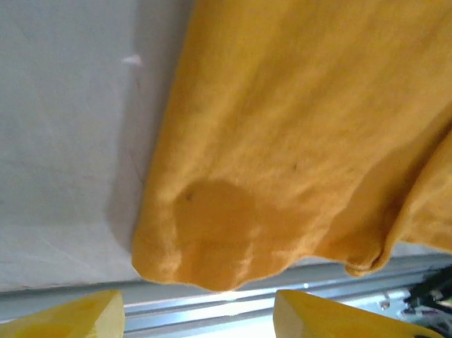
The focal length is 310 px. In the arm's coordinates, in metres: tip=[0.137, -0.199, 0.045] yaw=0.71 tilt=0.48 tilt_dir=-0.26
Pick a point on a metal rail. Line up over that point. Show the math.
Metal rail: at (208, 310)
Going straight down, the gripper lands at: (178, 240)
Offset right in the image: about 0.016 m
Offset up in the image: about -0.104 m
Image right, in the arm's axes = (cos(yaw), sin(yaw)) = (cos(0.71), sin(0.71)) = (0.758, 0.652)
Image up, in the arm's axes = (-sin(yaw), cos(yaw)) = (-0.652, 0.758)
Move = offset right * image right + offset up * image up = 0.016 * (0.758, 0.652) + (-0.104) * (-0.652, 0.758) = (0.080, -0.068) m
Goal = tip + move = (0.137, -0.199) + (0.080, -0.068) = (0.217, -0.267) m
Distance to move = sqrt(0.080^2 + (-0.068)^2) = 0.105 m
Lined up before the move (within 0.02 m)? 0.105 >= 0.02, so no
